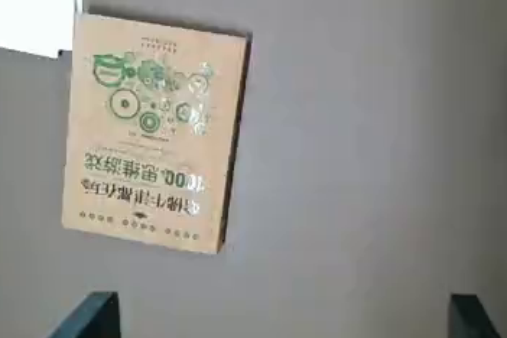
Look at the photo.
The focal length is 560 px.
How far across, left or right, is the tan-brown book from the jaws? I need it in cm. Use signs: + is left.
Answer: 16.0
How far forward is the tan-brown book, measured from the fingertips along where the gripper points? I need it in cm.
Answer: 41.2
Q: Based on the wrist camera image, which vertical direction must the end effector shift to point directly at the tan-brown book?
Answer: up
